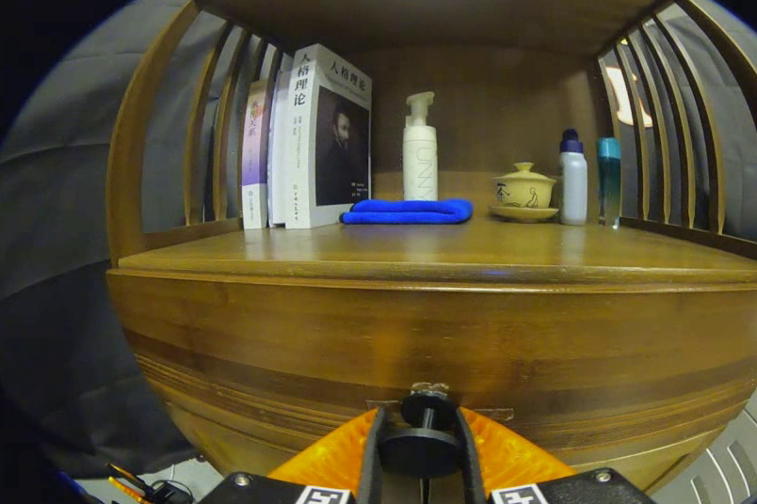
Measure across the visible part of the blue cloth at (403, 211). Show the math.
Physical span ≈ 14.2 cm
Endpoints: (346, 211), (472, 211)
Span in pixels = 472 - 346 = 126 px
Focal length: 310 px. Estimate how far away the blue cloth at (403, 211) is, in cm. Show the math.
Distance = focal length × physical span / span in pixels = 310 × 14.2 / 126 = 34.9 cm
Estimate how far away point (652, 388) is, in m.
0.11
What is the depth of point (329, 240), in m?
0.20
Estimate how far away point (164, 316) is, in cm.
14.4
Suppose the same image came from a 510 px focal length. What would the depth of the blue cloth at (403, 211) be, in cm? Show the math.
Distance = focal length × physical span / span in pixels = 510 × 14.2 / 126 = 57.5 cm
